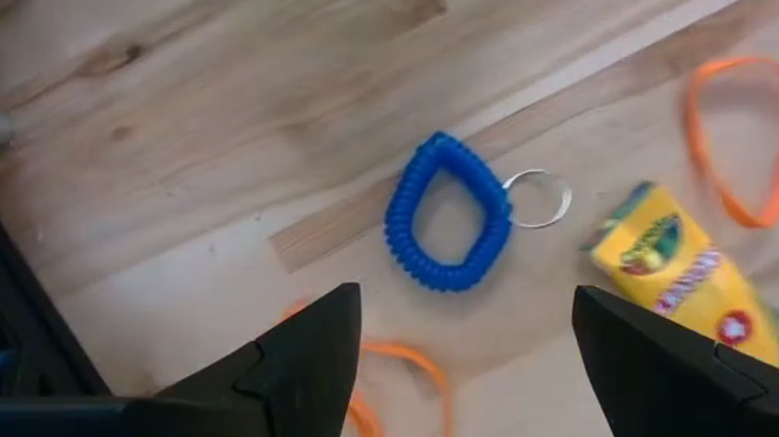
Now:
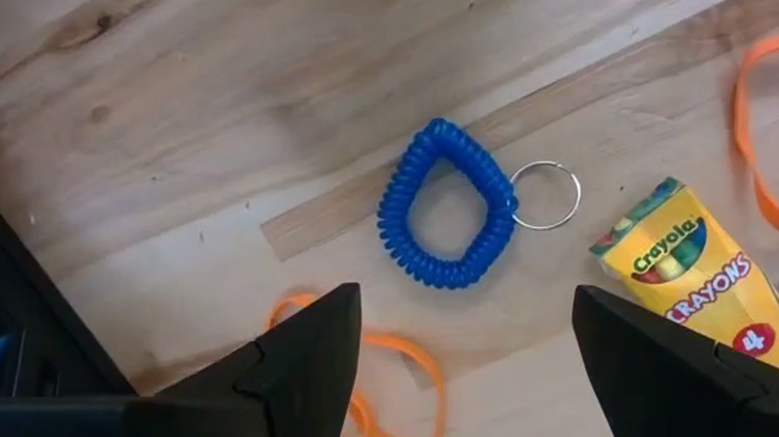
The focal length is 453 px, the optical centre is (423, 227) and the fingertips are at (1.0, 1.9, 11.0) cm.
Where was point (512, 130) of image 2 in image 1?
[502, 143]
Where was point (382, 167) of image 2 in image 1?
[386, 179]
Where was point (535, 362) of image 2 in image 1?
[536, 365]
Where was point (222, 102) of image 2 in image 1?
[237, 122]
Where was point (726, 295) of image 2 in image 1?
[705, 284]
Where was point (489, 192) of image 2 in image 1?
[486, 198]
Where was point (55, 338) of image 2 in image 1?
[53, 357]
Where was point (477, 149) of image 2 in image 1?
[474, 159]
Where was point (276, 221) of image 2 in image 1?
[285, 233]
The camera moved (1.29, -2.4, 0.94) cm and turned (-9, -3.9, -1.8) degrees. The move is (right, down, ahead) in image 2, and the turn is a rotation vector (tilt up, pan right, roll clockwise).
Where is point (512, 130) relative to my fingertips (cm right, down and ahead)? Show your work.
Match in image 1: (502, 143)
Lens distortion: small
Corrected for the turn = (502, 143) rotated by (9, 3.9, 1.8) degrees = (542, 68)
Parallax in y = 68 - 130 = -62 px
Pixels from centre = 68 - 227 = -159 px
Depth = (focal length * move down - pixels from centre * move ahead) / parallax = (453 * (-2.4) - (-159) * 0.94) / (-62) = (-1087.2 - (-149.46)) / (-62) = -937.74 / (-62) = 15.1 cm
Right of the camera = (x - centre x) * depth / focal length = (512 - 423) * 15.1 / 453 = 3.0 cm
Down from the camera = (y - centre y) * depth / focal length = (130 - 227) * 15.1 / 453 = -3.2 cm
From the fingertips = (right, down, depth) - fingertips = (3.0, -3.2, 15.1) - (1.0, 1.9, 11.0) = (2.0, -5.1, 4.1) cm
Between the fingers? no
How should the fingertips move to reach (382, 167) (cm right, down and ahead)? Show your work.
Match in image 1: (386, 179)
Lens distortion: small
Corrected for the turn = (386, 179) rotated by (9, 3.9, 1.8) degrees = (419, 105)
Parallax in y = 105 - 167 = -62 px
Pixels from centre = 105 - 227 = -122 px
Depth = (focal length * move down - pixels from centre * move ahead) / parallax = (453 * (-2.4) - (-122) * 0.94) / (-62) = (-1087.2 - (-114.68)) / (-62) = -972.52 / (-62) = 15.7 cm
Right of the camera = (x - centre x) * depth / focal length = (382 - 423) * 15.7 / 453 = -1.4 cm
Down from the camera = (y - centre y) * depth / focal length = (167 - 227) * 15.7 / 453 = -2.1 cm
From the fingertips = (right, down, depth) - fingertips = (-1.4, -2.1, 15.7) - (1.0, 1.9, 11.0) = (-2.4, -4.0, 4.7) cm
Between the fingers? no
